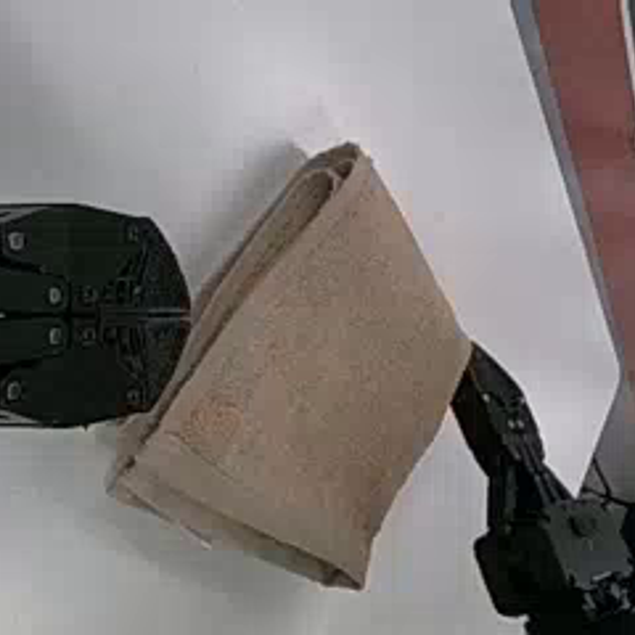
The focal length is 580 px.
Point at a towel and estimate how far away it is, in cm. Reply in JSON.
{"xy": [310, 369], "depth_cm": 30.5}
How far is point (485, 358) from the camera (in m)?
0.418
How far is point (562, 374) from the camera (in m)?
0.698
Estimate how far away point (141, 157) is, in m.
0.250
